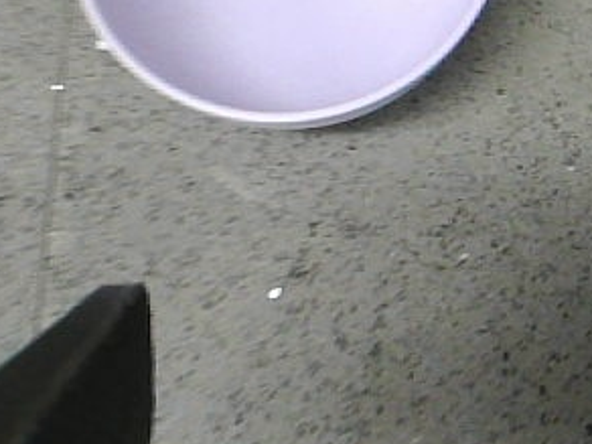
<question>What distance is pixel column 548, row 420 from the camera at? No need to be exact.</question>
<answer>12 in</answer>
<question>Distance between pixel column 219, row 410 and pixel column 548, row 420 please
No need to be exact.</question>
<answer>4 in</answer>
<question>Between pixel column 538, row 159 and pixel column 268, row 327, how far is it? No need to be exact.</question>
<answer>4 in</answer>
<question>Report the depth value at pixel column 80, row 219. No need to be exact.</question>
<answer>14 in</answer>
<question>Depth estimate for pixel column 258, row 390, please. No need to be exact.</question>
<answer>13 in</answer>
<question>Please tell me the depth of pixel column 248, row 13 as seen from the camera. No need to be exact.</question>
<answer>14 in</answer>
